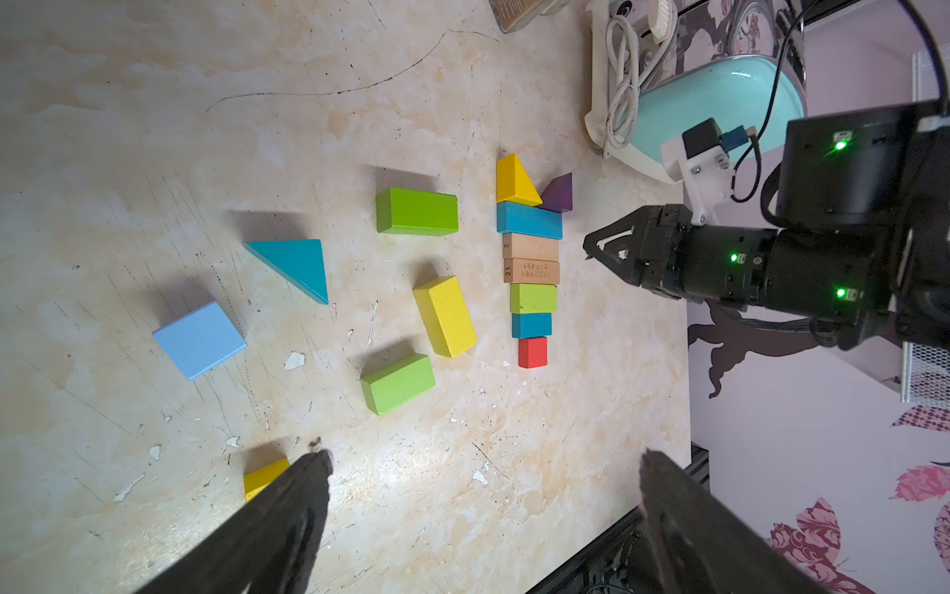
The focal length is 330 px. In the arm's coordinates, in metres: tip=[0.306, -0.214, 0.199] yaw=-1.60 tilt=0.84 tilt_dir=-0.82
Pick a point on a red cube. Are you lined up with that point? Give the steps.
Red cube: at (532, 347)
Spot straight below the gripper: (320, 377)
Offset right in the picture ~ 0.207 m
Offset up in the picture ~ 0.009 m
Picture right, in the arm's axes = (cos(yaw), sin(yaw)) = (cos(-1.60), sin(-1.60)) = (-0.029, -1.000)
Picture up, in the arm's axes = (-sin(yaw), cos(yaw)) = (1.000, -0.029)
Move = offset right * picture right + offset up * picture up = 0.207 * (-0.029, -1.000) + 0.009 * (1.000, -0.029) = (0.003, -0.207) m
Goal = tip + move = (0.306, -0.214) + (0.003, -0.207) = (0.309, -0.421) m
Distance to move = sqrt(0.003**2 + (-0.207)**2) = 0.207 m
Lined up (within 0.02 m)? 0.207 >= 0.02, so no
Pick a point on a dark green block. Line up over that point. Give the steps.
Dark green block: at (410, 211)
Spot straight below the gripper: (320, 377)
Offset right in the picture ~ 0.054 m
Offset up in the picture ~ 0.117 m
Picture right, in the arm's axes = (cos(yaw), sin(yaw)) = (cos(-1.60), sin(-1.60)) = (-0.029, -1.000)
Picture up, in the arm's axes = (-sin(yaw), cos(yaw)) = (1.000, -0.029)
Move = offset right * picture right + offset up * picture up = 0.054 * (-0.029, -1.000) + 0.117 * (1.000, -0.029) = (0.115, -0.057) m
Goal = tip + move = (0.306, -0.214) + (0.115, -0.057) = (0.421, -0.271) m
Distance to move = sqrt(0.115**2 + (-0.057)**2) = 0.128 m
Already lined up (within 0.02 m)? 0.128 >= 0.02, so no
